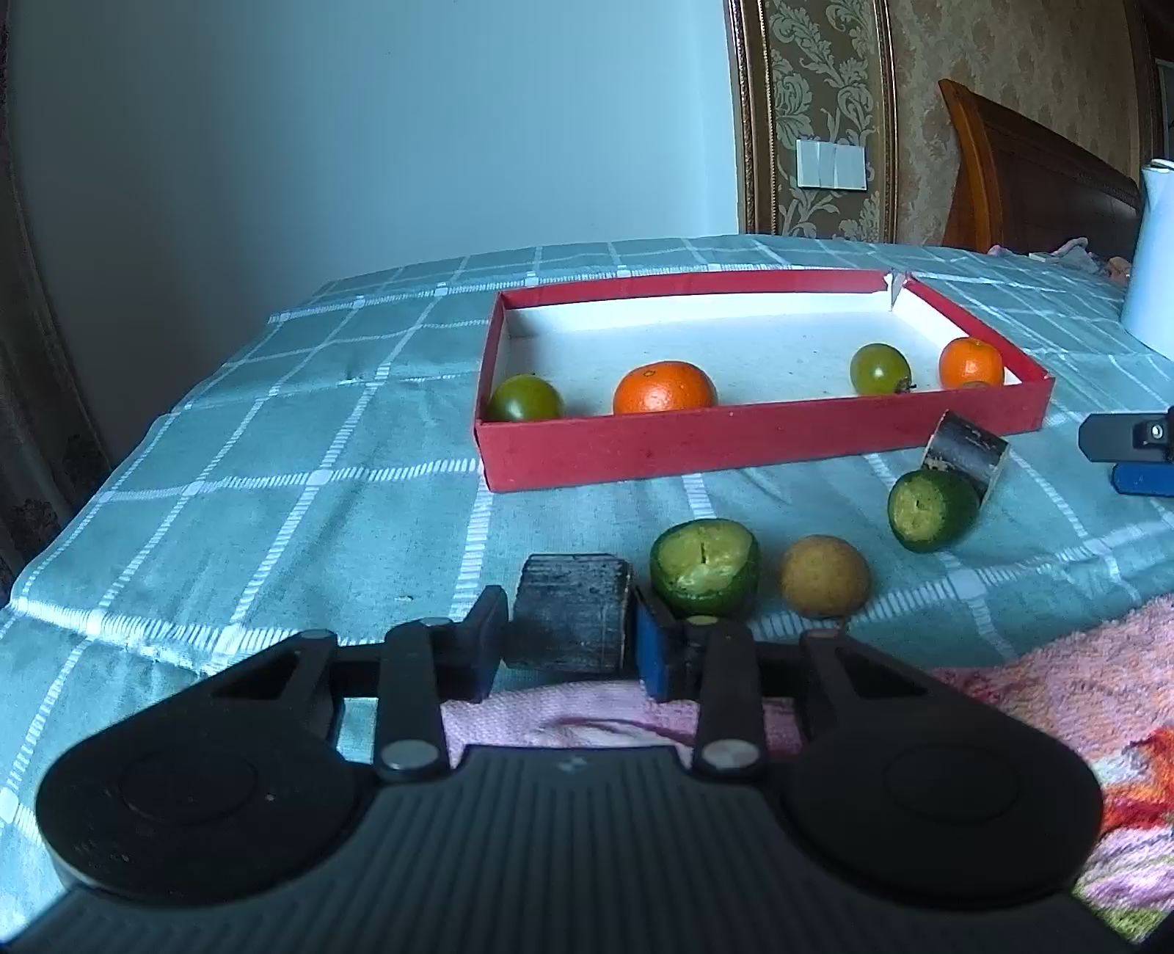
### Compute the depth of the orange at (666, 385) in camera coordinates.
21.7 cm

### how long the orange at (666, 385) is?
4.0 cm

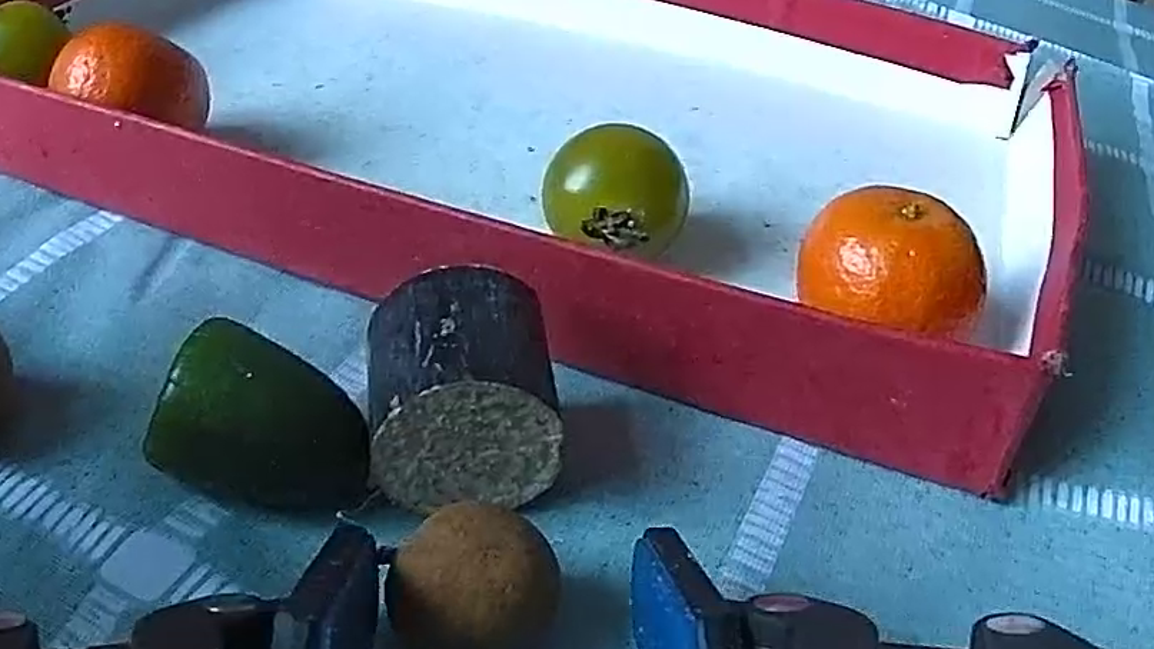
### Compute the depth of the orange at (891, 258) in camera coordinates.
21.6 cm

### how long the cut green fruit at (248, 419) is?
3.9 cm

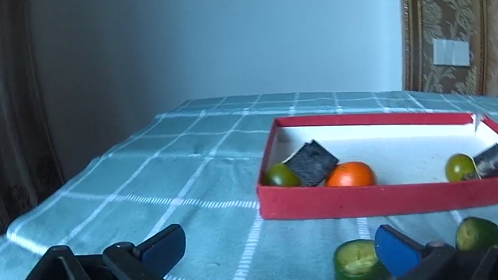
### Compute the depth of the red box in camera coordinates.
36.0 cm

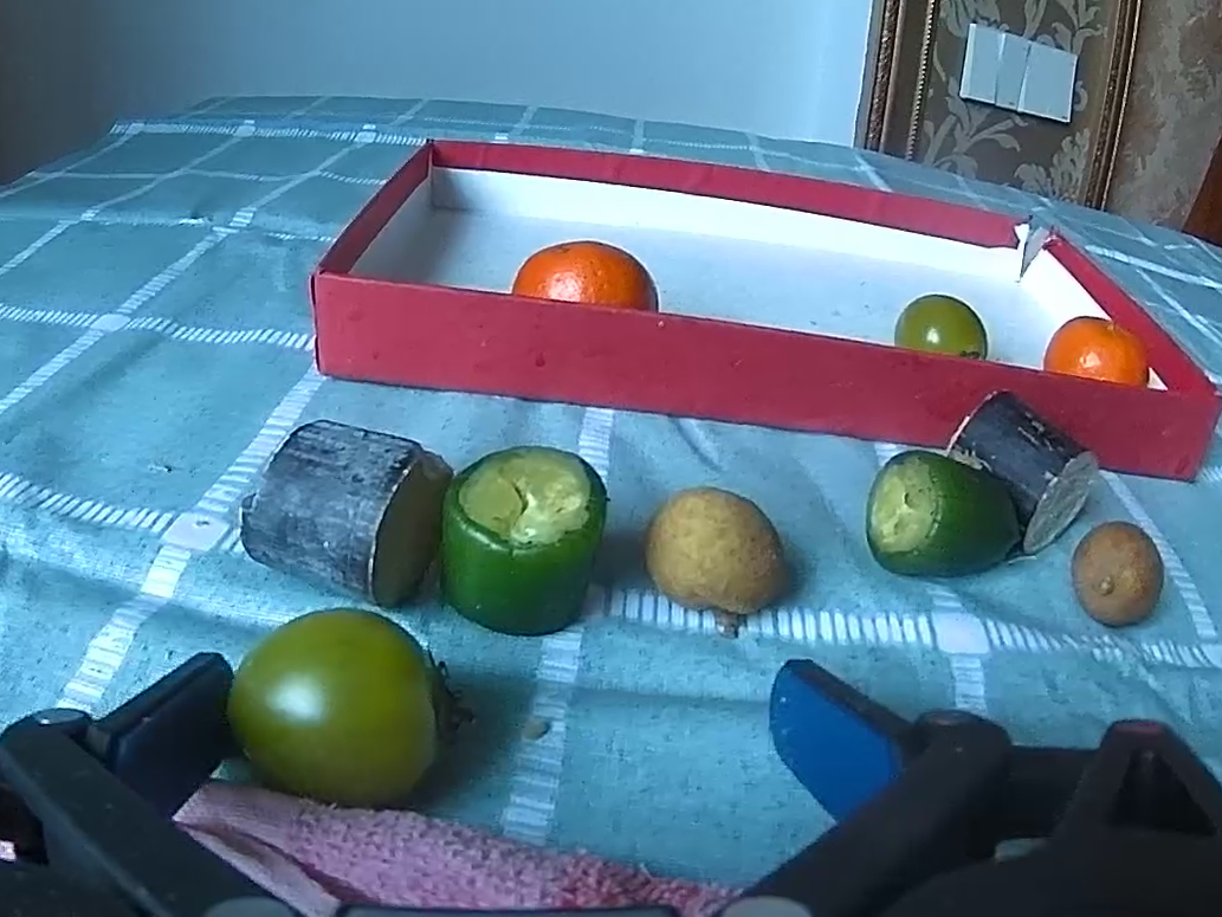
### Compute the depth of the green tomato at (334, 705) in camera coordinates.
12.7 cm

